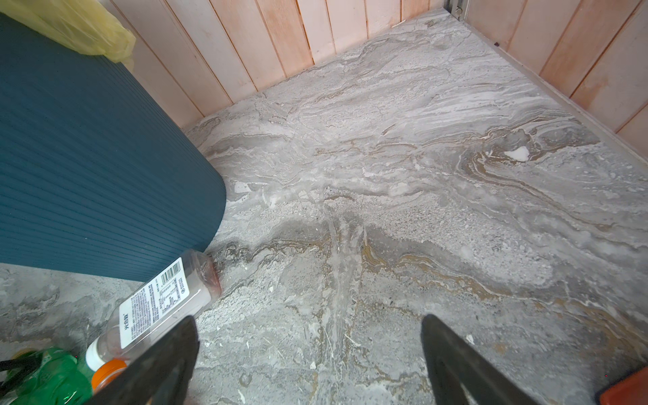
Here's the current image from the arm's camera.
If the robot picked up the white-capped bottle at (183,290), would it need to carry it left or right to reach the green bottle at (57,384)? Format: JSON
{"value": "left"}

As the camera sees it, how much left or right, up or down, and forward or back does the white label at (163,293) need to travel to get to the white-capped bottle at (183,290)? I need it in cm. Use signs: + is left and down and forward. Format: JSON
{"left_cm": -2.9, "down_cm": -0.7, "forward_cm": -1.0}

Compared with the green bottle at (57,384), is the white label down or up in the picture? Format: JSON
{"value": "up"}

